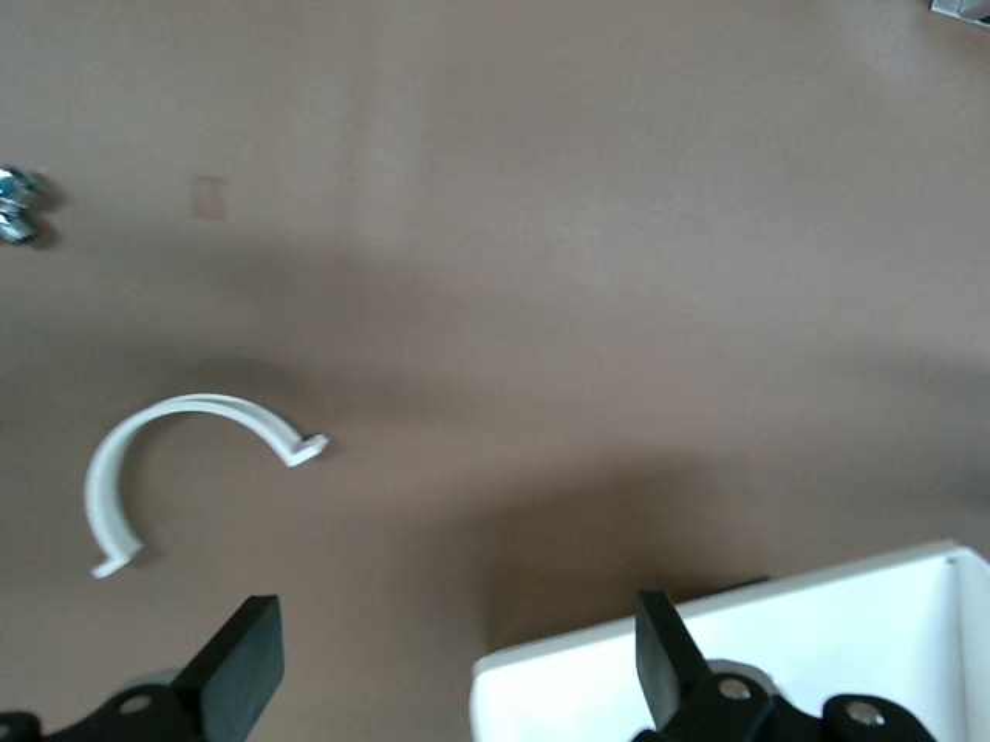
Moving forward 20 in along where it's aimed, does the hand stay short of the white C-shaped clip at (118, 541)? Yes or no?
No.
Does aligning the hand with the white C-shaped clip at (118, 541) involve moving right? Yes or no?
No.
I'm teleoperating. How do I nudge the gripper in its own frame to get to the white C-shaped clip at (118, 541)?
Left: 11.1 in, down: 3.5 in and forward: 11.1 in.
